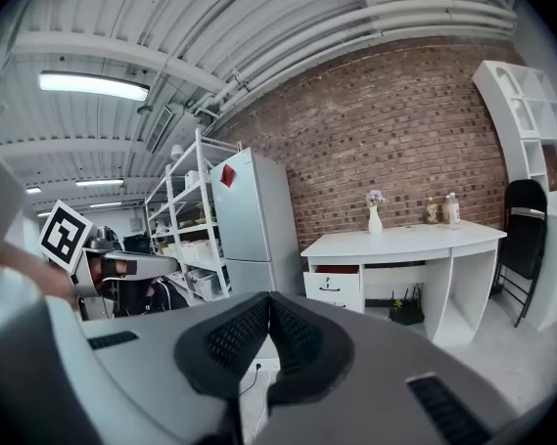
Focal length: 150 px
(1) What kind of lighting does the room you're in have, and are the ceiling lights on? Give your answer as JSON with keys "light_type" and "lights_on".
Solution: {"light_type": "long ceiling strip lights", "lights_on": true}
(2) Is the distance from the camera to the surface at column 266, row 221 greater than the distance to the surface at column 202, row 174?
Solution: No
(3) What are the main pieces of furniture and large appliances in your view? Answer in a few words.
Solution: White desk, refrigerator, white shelves, black chair
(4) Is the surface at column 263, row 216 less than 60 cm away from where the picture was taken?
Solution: No
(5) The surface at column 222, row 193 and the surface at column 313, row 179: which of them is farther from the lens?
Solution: The surface at column 313, row 179 is more distant.
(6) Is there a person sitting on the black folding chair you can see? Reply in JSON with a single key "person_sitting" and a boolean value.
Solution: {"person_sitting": false}
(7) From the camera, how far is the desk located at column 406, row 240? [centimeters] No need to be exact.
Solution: That's 72 cm.
